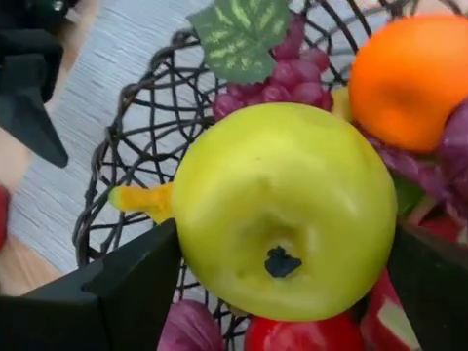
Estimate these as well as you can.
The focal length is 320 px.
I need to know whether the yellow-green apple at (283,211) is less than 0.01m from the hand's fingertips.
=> No.
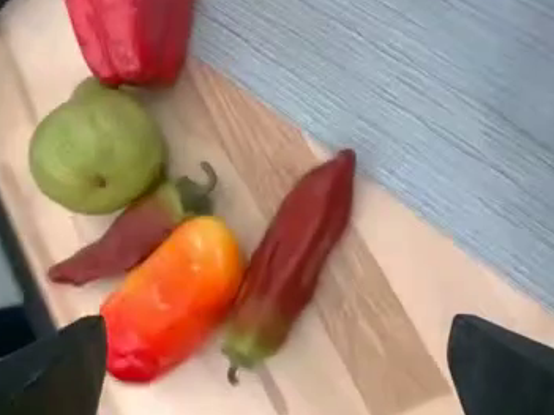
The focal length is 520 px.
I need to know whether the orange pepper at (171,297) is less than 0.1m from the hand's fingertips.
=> No.
